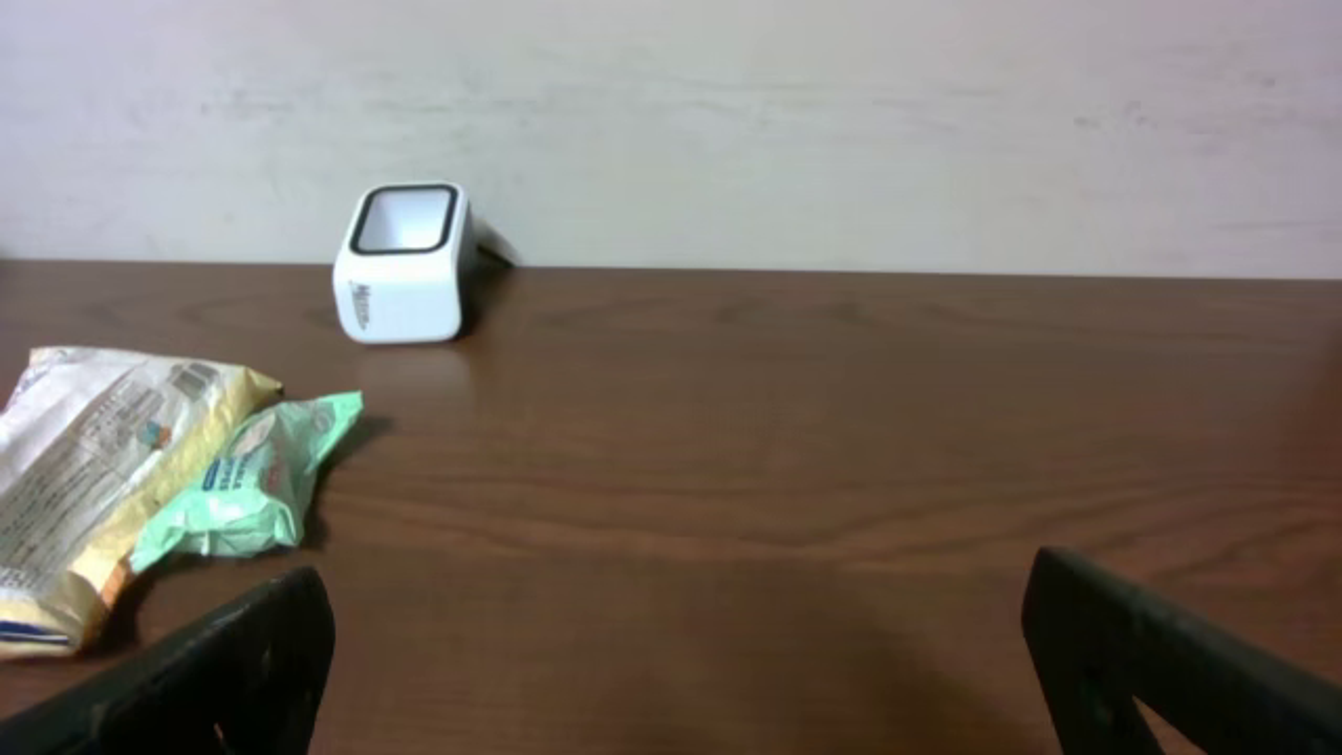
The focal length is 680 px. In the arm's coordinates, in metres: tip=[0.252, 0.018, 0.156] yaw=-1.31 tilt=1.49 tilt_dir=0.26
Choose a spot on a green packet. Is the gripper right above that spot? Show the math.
Green packet: at (235, 514)
Spot straight below the gripper: below the picture
Gap right in the picture ≈ -0.197 m
Gap up in the picture ≈ 0.168 m
Picture right, in the arm's axes = (cos(yaw), sin(yaw)) = (cos(-1.31), sin(-1.31)) = (0.258, -0.966)
Picture up, in the arm's axes = (-sin(yaw), cos(yaw)) = (0.966, 0.258)
Move = gap right · picture right + gap up · picture up = -0.197 · (0.258, -0.966) + 0.168 · (0.966, 0.258) = (0.111, 0.234) m
Target = tip + move = (0.252, 0.018) + (0.111, 0.234) = (0.363, 0.252) m
Distance to move = √(0.111² + 0.234²) = 0.259 m
Lined up (within 0.02 m)? 0.259 ≥ 0.02, so no
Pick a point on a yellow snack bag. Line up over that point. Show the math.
Yellow snack bag: at (118, 420)
Spot straight below the gripper: below the picture
Gap right in the picture ≈ -0.271 m
Gap up in the picture ≈ 0.209 m
Picture right, in the arm's axes = (cos(yaw), sin(yaw)) = (cos(-1.31), sin(-1.31)) = (0.258, -0.966)
Picture up, in the arm's axes = (-sin(yaw), cos(yaw)) = (0.966, 0.258)
Move = gap right · picture right + gap up · picture up = -0.271 · (0.258, -0.966) + 0.209 · (0.966, 0.258) = (0.132, 0.316) m
Target = tip + move = (0.252, 0.018) + (0.132, 0.316) = (0.384, 0.334) m
Distance to move = √(0.132² + 0.316²) = 0.342 m
Lined up to begin with (within 0.02 m)? 0.342 ≥ 0.02, so no
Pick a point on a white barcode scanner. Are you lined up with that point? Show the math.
White barcode scanner: at (407, 252)
Spot straight below the gripper: below the picture
Gap right in the picture ≈ -0.186 m
Gap up in the picture ≈ 0.392 m
Picture right, in the arm's axes = (cos(yaw), sin(yaw)) = (cos(-1.31), sin(-1.31)) = (0.258, -0.966)
Picture up, in the arm's axes = (-sin(yaw), cos(yaw)) = (0.966, 0.258)
Move = gap right · picture right + gap up · picture up = -0.186 · (0.258, -0.966) + 0.392 · (0.966, 0.258) = (0.331, 0.281) m
Target = tip + move = (0.252, 0.018) + (0.331, 0.281) = (0.583, 0.299) m
Distance to move = √(0.331² + 0.281²) = 0.434 m
Lined up (within 0.02 m)? 0.434 ≥ 0.02, so no
